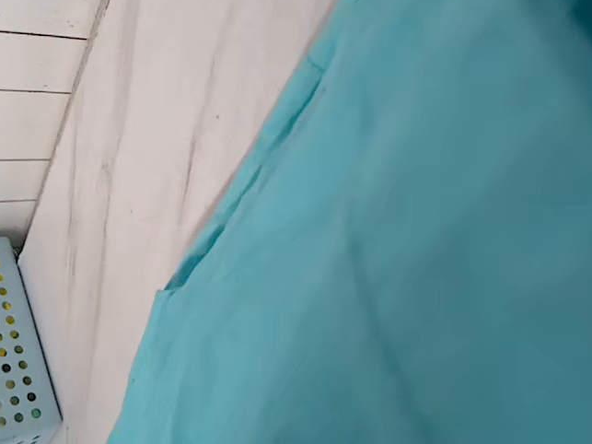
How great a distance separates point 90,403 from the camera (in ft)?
1.559

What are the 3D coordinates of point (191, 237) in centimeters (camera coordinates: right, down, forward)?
(-6.2, 0.9, 34.5)

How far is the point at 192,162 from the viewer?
0.342 metres

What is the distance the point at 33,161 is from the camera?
0.544 metres

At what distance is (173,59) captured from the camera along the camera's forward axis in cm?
34.9

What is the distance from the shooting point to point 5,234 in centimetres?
60.2

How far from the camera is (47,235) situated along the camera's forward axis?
52.1 cm

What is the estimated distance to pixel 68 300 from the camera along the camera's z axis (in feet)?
1.630

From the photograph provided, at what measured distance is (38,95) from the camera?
48.7 centimetres

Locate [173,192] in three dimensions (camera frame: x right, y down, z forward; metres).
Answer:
(-0.075, -0.016, 0.360)

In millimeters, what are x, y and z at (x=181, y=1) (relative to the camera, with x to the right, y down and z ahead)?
(-65, -110, 339)

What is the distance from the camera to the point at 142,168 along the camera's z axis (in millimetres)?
387
